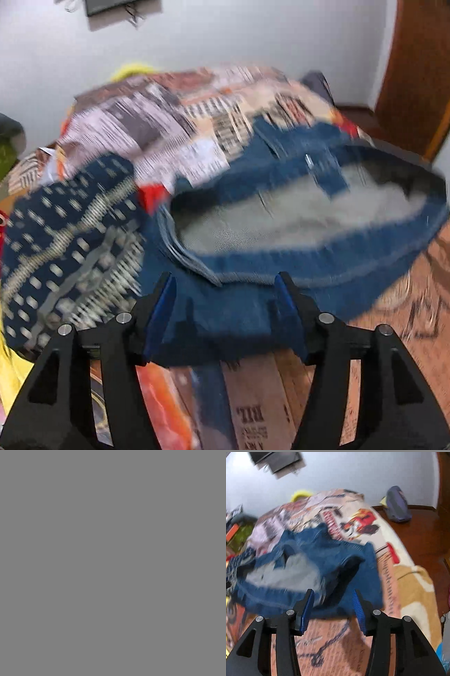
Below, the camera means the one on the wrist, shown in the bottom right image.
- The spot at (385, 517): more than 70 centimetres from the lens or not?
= Yes
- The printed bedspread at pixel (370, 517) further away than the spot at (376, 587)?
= Yes
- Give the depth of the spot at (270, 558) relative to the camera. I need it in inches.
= 11.8
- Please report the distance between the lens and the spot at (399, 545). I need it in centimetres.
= 33.5
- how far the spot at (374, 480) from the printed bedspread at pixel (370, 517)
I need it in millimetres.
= 1061
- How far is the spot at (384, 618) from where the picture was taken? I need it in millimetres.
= 65
